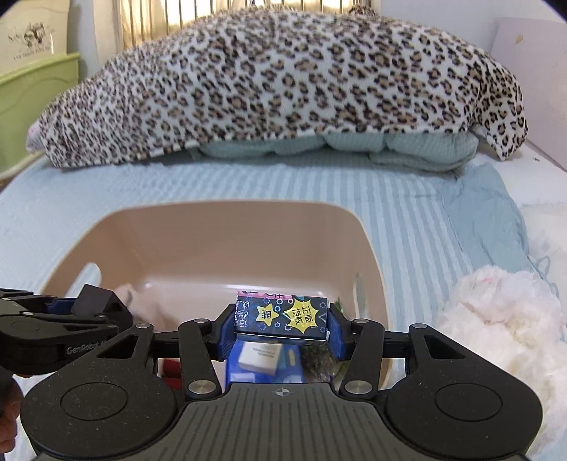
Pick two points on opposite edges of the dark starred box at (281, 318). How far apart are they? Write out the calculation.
True size ~ 2.0 cm
Endpoints: (280, 337), (284, 294)
Apparent size = sqrt((284 - 280)**2 + (337 - 294)**2) = 43 px
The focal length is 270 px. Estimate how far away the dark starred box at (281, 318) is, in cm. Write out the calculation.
Depth = focal length * true size / apparent size = 270 * 2.0 / 43 = 12.6 cm
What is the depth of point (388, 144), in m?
0.535
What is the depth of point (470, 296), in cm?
19.9
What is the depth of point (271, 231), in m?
0.274
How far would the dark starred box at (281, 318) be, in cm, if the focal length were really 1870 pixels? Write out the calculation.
Depth = focal length * true size / apparent size = 1870 * 2.0 / 43 = 87.0 cm
